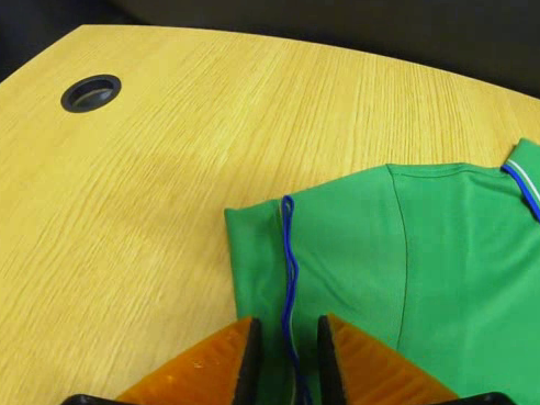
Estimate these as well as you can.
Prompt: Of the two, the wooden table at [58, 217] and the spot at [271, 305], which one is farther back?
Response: The wooden table at [58, 217].

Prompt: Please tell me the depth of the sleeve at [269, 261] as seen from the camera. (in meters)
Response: 0.171 m.

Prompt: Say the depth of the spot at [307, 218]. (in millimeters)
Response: 187 mm.

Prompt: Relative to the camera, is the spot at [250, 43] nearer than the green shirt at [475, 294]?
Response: No.

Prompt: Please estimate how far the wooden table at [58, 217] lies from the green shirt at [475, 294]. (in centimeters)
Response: 23.7 cm.

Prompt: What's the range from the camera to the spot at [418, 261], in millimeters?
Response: 170 mm.

